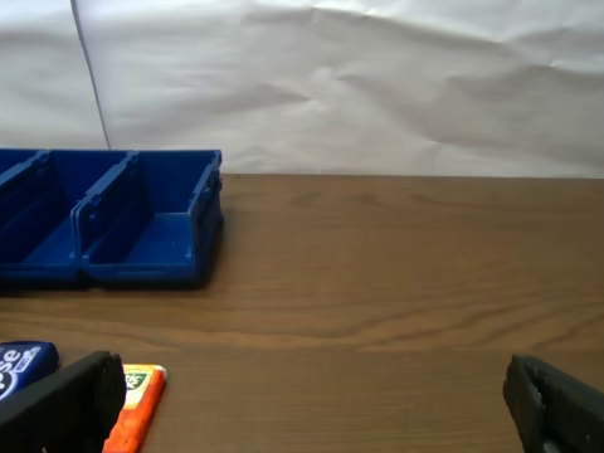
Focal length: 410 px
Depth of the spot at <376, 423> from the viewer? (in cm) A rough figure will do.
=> I'd say 26 cm.
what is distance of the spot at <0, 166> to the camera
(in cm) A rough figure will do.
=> About 48 cm.
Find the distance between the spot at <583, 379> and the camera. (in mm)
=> Maybe 291 mm.
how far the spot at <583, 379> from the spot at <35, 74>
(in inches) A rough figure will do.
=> 27 in
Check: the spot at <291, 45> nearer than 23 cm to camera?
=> No
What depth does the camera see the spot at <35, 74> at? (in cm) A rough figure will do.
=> I'd say 55 cm.
